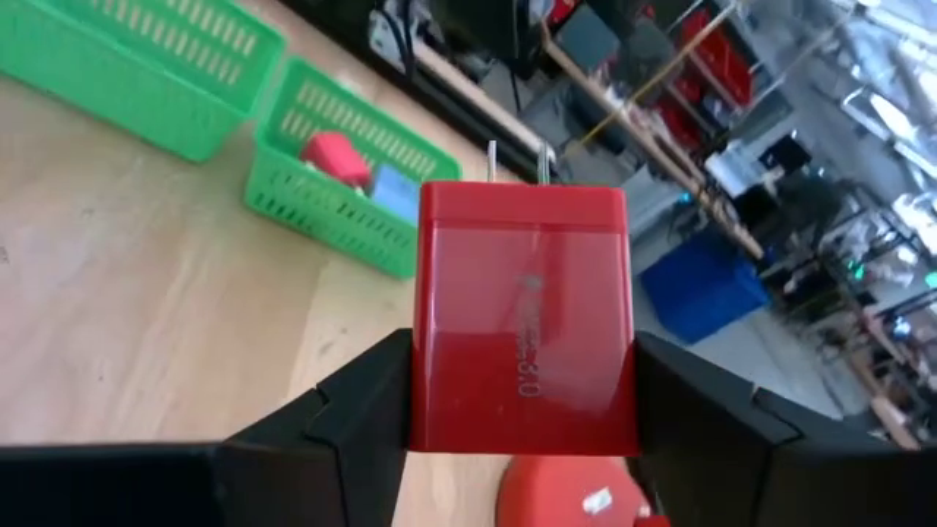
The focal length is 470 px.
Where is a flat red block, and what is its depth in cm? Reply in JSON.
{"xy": [523, 337], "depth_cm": 9.3}
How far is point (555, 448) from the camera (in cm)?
8.8
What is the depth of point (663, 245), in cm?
341.7
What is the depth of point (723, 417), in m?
0.067
